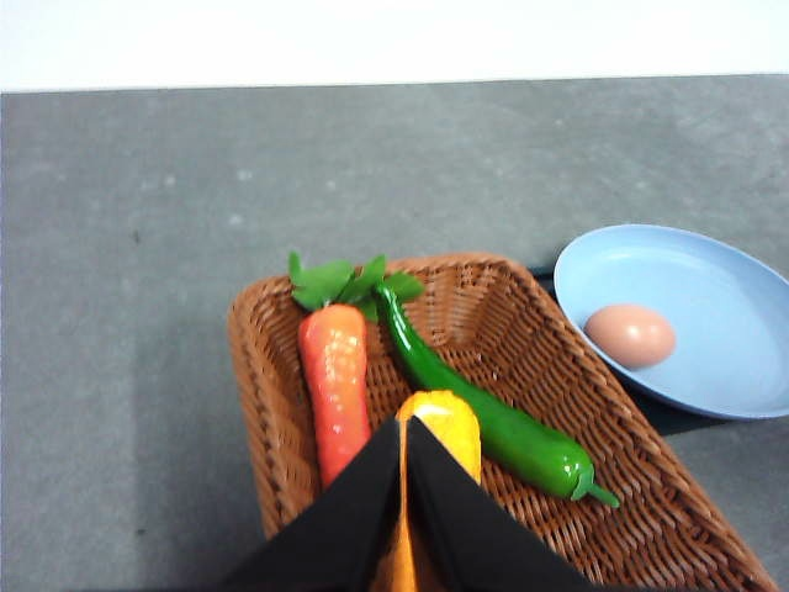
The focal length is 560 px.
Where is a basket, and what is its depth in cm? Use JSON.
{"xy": [488, 320], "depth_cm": 39.0}
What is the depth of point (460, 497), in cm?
8.9
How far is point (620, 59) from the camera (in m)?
0.848
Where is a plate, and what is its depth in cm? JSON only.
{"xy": [724, 302], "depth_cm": 47.9}
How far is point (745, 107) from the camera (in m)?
0.838
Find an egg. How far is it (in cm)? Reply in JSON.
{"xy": [634, 333], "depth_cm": 38.2}
